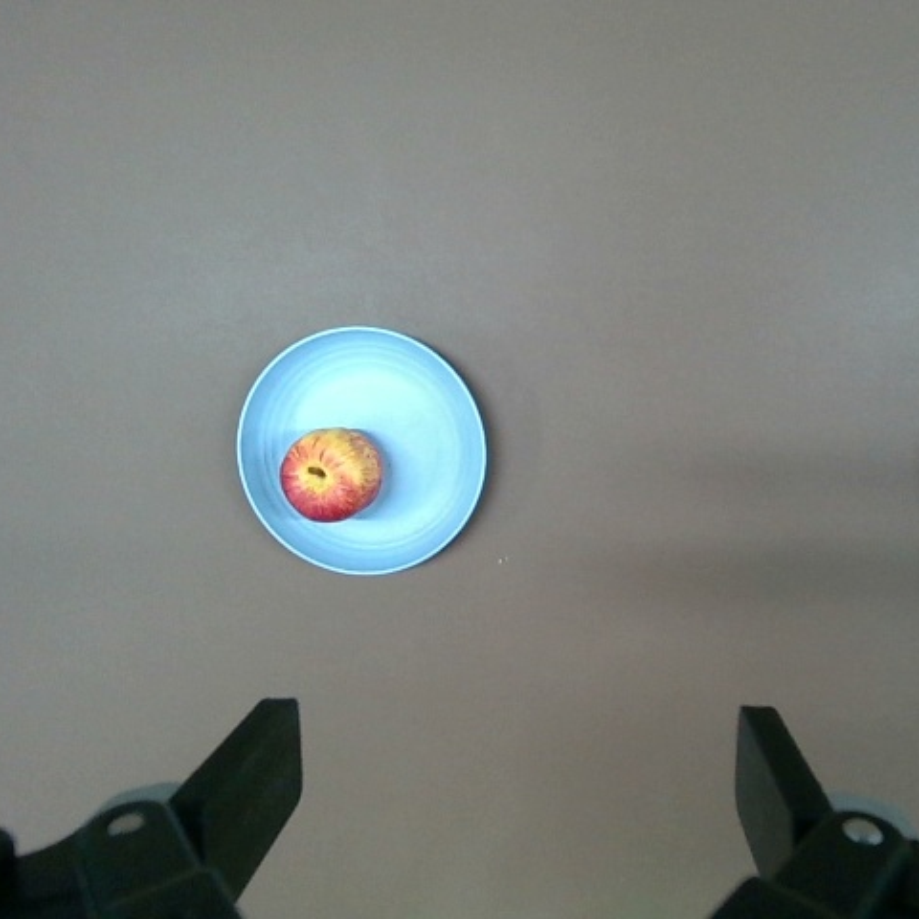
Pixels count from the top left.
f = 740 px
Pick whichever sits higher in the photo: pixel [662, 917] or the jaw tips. the jaw tips
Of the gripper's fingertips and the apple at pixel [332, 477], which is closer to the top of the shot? the apple at pixel [332, 477]
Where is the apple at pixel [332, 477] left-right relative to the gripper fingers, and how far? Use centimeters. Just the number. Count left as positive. 16.4
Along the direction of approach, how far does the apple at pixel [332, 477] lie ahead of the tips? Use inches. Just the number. 15.3
